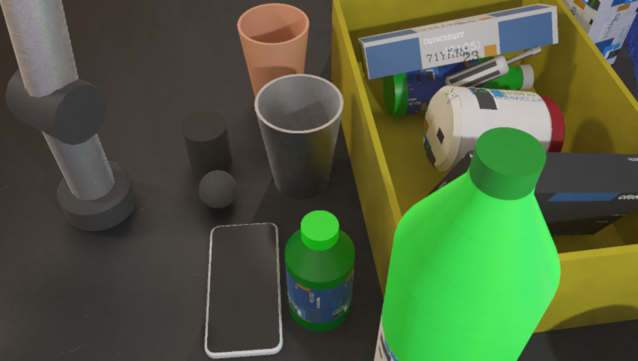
Are the camera and the ball near x=217, y=189 less than 50 inches apart? Write 1 for yes and 0 for no. -> 1
Could you estimate how far the box near x=458, y=40 is from the camera? -> 25.0 inches.
camera to the phone near x=244, y=292 distance pls -> 22.0 inches.
Out of the spot at pixel x=408, y=317 and the spot at pixel x=148, y=94, which one is the farther away? -> The spot at pixel x=148, y=94.
The bottle near x=472, y=261 further away than the spot at pixel x=398, y=189? Write 1 for yes and 0 for no. -> 0
Calculate the distance from the phone near x=244, y=292 to the bottle near x=472, y=261. -> 12.6 inches.
Determine whether the spot at pixel x=420, y=146 or the spot at pixel x=310, y=297 is closer to the camera. -> The spot at pixel x=310, y=297.
Tell me the distance between the camera and the spot at pixel x=197, y=71. -> 31.0 inches.
